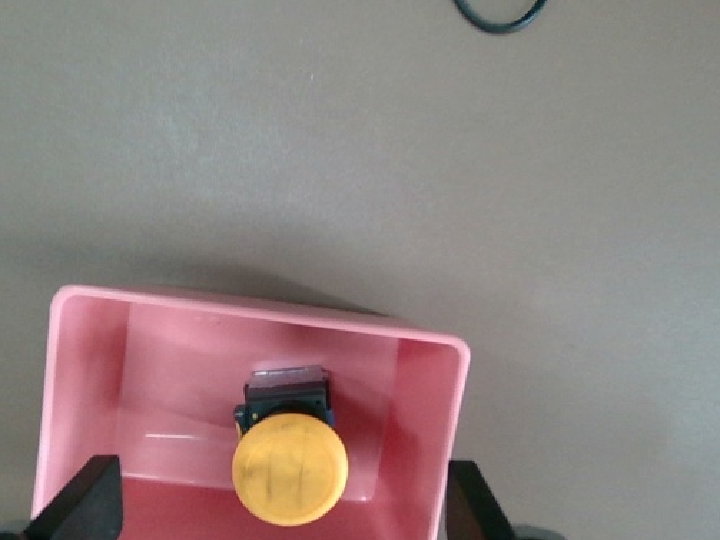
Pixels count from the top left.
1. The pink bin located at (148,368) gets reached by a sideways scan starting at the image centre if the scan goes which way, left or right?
left
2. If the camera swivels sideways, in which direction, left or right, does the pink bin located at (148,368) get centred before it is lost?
left
